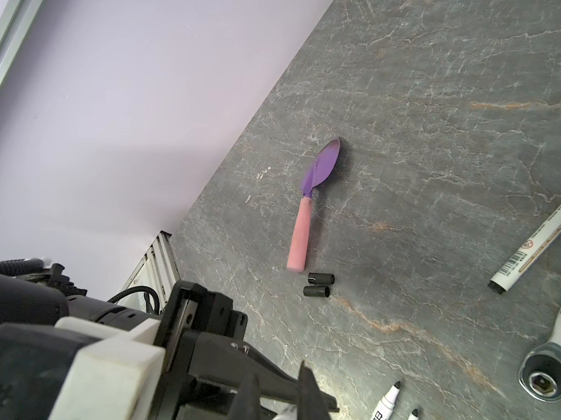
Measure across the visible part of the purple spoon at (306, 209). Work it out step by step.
Real size: about 19.3 cm
Edges: (289, 269), (327, 144)
Apparent size = sqrt((327 - 289)^2 + (269 - 144)^2) = 131 px
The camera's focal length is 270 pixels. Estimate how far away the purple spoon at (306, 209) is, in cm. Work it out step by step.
Depth = focal length * real size / apparent size = 270 * 19.3 / 131 = 39.8 cm
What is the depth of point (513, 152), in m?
0.271
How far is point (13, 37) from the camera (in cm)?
39.5
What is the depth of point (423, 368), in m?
0.260
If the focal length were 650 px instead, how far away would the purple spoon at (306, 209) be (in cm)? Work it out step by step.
Depth = focal length * real size / apparent size = 650 * 19.3 / 131 = 95.8 cm
